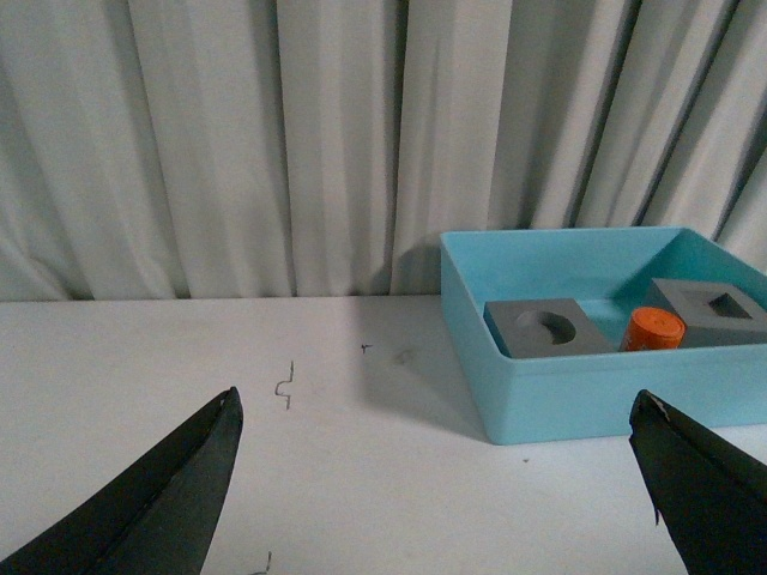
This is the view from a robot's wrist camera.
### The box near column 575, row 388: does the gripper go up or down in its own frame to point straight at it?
It's down in the gripper's frame.

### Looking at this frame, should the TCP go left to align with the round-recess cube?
no

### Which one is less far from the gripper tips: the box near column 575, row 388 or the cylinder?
The closer one is the box.

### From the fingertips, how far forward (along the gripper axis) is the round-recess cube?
Around 29.3 cm to go.

